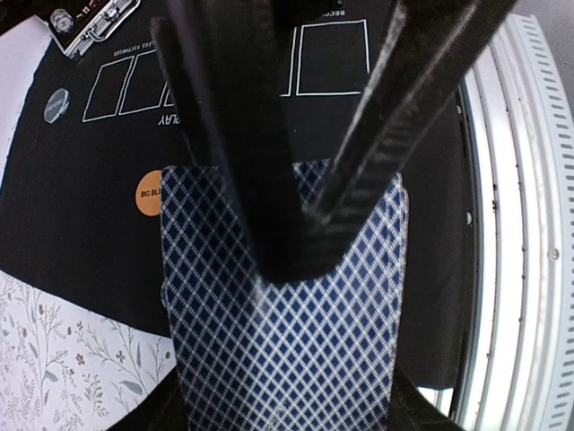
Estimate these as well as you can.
Prompt: So how much further back is the spot at pixel (505, 244) than the spot at pixel (315, 391), then (millimetres)? Tell me briefly.
Response: Roughly 148 millimetres farther from the camera.

Prompt: i need the depth for the spot at pixel (479, 90)
[millimetres] Tell me briefly.
Response: Depth: 243 millimetres.

Prompt: Check: the spot at pixel (96, 233) nearer than 200 millimetres to camera?
Response: No

Prompt: Camera distance of the spot at pixel (324, 80) (millimetres)? Tell me briefly.
Response: Close to 277 millimetres.

Prompt: distance from camera to the spot at pixel (186, 255) (millimetres)? Tell me briefly.
Response: 71 millimetres from the camera.

Prompt: Estimate the camera's range to the spot at pixel (87, 21). [millimetres] Answer in a sentence.
Response: The depth is 366 millimetres.

